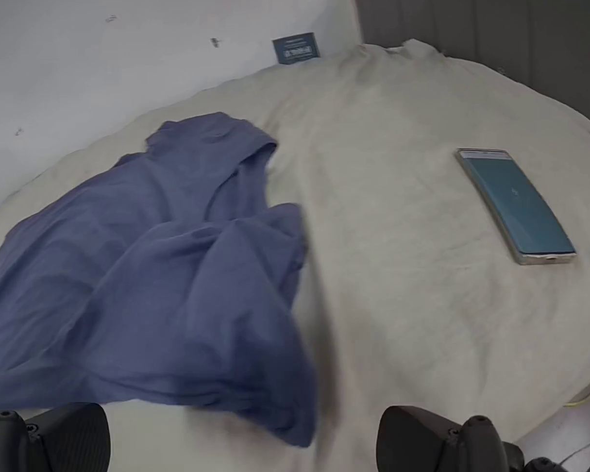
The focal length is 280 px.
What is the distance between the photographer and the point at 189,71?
955mm

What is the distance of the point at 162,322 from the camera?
174mm

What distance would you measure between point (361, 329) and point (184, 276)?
0.14 metres

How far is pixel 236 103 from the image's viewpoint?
584 mm

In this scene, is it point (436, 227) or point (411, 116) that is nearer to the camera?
point (436, 227)

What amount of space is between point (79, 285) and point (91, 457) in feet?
0.83

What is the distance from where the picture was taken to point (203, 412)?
143 millimetres

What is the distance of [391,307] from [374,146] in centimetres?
22.1

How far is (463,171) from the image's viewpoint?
26.8 centimetres

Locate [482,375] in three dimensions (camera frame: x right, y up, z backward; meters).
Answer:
(0.120, -0.078, -0.132)

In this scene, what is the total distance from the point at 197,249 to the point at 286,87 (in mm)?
519

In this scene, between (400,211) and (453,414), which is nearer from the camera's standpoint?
(453,414)

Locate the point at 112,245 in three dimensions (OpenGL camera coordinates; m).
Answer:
(-0.208, -0.005, -0.271)

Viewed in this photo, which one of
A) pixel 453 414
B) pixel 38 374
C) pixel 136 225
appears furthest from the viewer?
pixel 136 225

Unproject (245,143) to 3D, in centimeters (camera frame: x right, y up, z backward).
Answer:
(-6.2, 12.3, -35.1)

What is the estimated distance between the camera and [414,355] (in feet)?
0.49

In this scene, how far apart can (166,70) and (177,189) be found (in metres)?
0.94

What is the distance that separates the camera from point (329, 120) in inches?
15.62

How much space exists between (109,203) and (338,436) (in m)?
0.40

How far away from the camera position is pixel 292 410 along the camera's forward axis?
13.3 cm

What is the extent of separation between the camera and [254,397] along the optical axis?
0.14 meters

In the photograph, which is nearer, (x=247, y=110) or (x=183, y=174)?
(x=183, y=174)

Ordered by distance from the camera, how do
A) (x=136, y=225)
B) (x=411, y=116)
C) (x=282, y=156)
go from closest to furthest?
(x=136, y=225) → (x=282, y=156) → (x=411, y=116)
